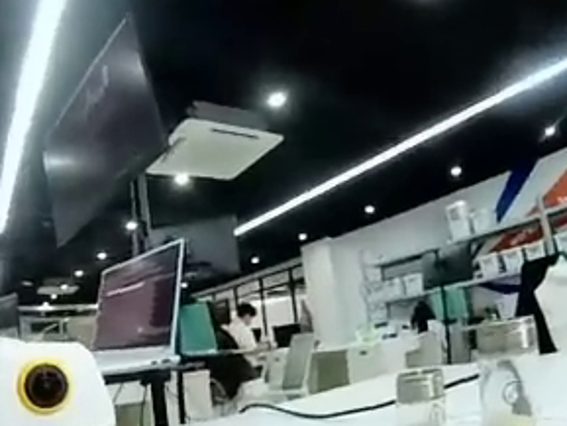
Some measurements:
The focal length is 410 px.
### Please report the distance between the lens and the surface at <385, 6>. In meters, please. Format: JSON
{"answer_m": 2.37}

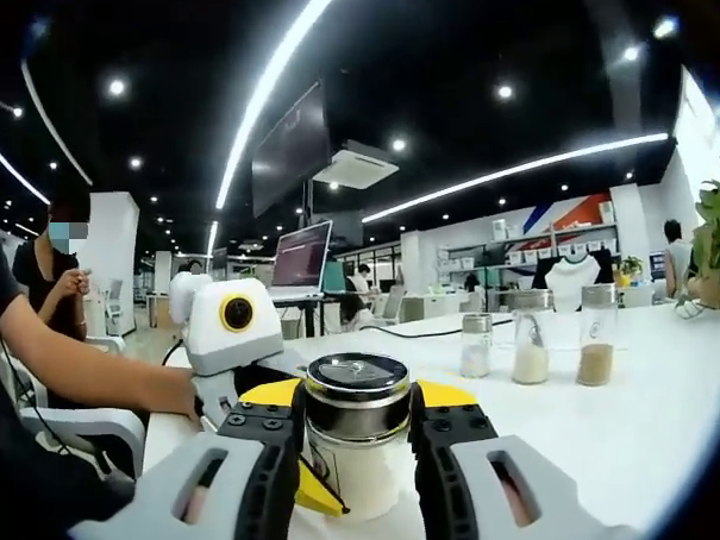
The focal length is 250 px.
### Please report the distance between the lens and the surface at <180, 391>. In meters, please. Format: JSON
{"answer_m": 0.18}

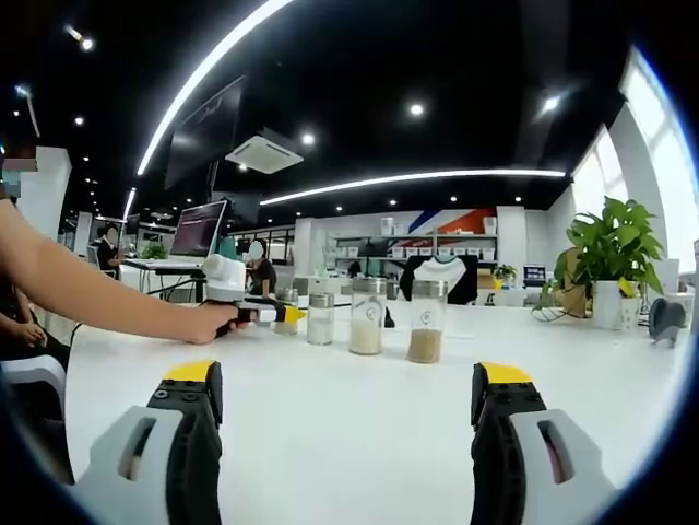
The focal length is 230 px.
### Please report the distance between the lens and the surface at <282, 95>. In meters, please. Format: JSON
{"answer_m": 2.15}

